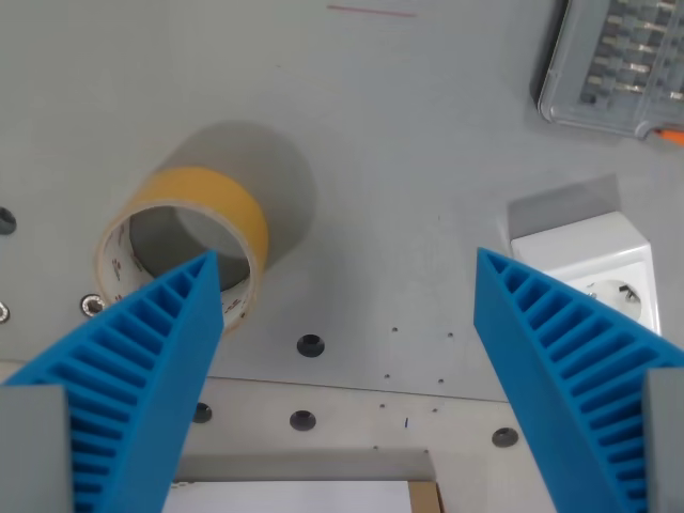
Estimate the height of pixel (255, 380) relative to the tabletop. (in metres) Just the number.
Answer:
0.000
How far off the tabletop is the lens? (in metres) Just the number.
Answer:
0.350
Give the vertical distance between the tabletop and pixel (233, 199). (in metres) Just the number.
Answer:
0.022
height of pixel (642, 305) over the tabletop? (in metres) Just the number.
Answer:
0.050
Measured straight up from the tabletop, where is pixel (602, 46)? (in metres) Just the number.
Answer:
0.017
